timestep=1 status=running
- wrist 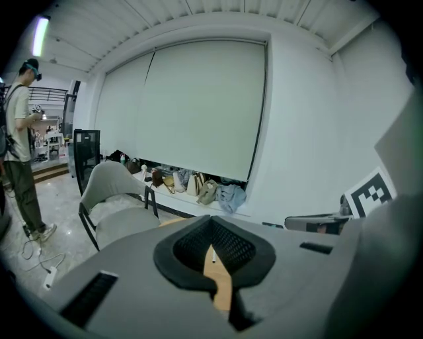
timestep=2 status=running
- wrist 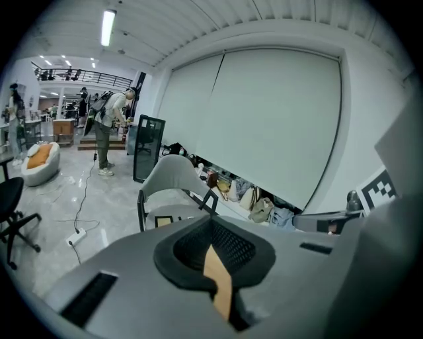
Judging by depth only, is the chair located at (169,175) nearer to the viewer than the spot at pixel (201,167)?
Yes.
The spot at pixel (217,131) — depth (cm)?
Depth: 143.0 centimeters.
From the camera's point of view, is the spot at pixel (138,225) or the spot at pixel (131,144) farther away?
The spot at pixel (131,144) is the more distant one.
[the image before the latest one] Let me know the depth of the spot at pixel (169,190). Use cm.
116.8 centimeters from the camera.
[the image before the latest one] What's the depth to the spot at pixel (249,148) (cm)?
Estimated at 113.3 centimeters.
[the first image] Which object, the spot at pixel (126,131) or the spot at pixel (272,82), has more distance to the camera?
I think the spot at pixel (126,131).
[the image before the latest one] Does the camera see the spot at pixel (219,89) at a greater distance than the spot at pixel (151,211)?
Yes.
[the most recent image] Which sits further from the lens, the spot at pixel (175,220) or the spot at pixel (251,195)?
The farther one is the spot at pixel (251,195).
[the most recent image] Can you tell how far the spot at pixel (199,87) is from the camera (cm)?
159.5 centimeters from the camera.
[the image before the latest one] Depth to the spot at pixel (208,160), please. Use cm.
I'd say 123.5 centimeters.
